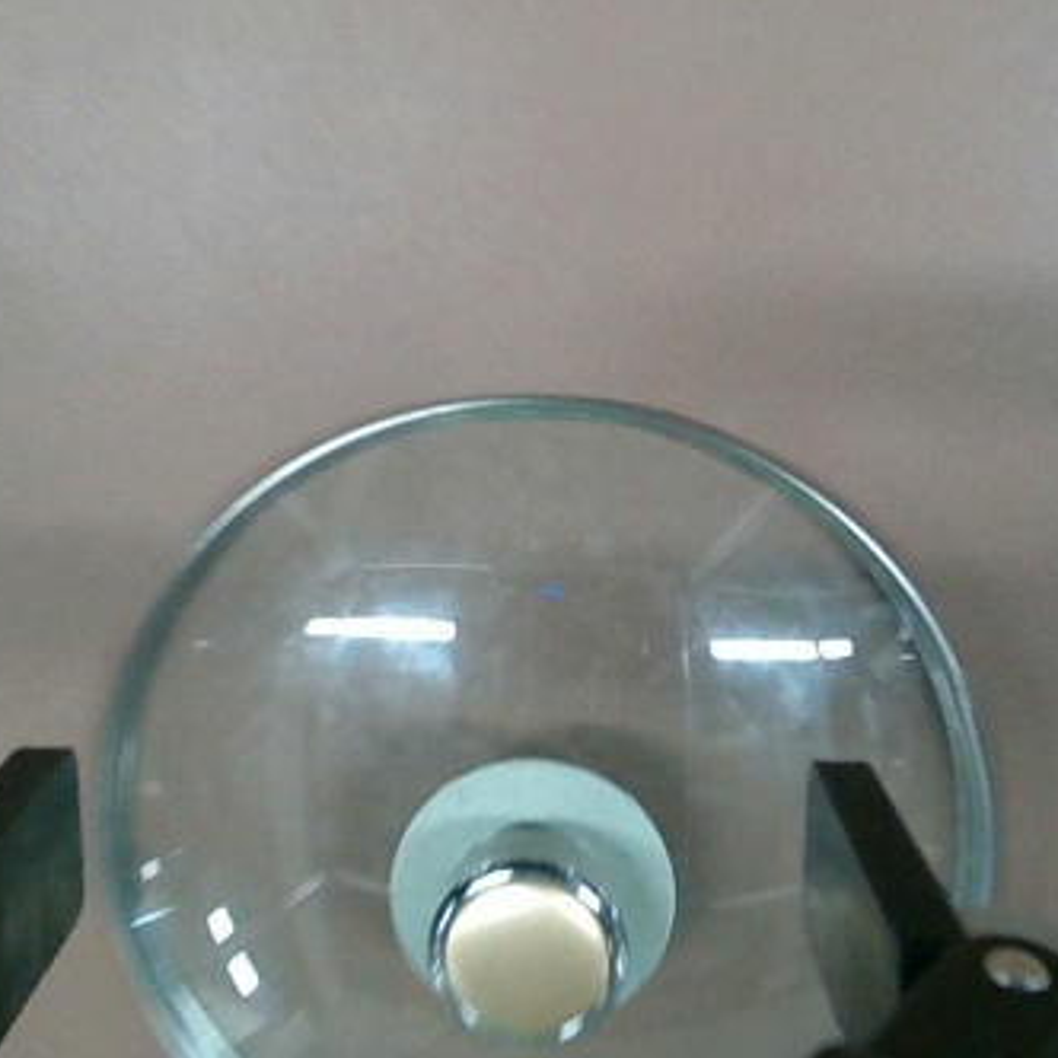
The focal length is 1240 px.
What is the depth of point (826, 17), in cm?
31.2
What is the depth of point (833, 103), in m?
0.314
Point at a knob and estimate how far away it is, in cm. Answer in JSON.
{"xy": [536, 951], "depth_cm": 28.0}
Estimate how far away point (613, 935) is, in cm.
28.4
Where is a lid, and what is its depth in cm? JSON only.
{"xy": [543, 572], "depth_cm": 32.8}
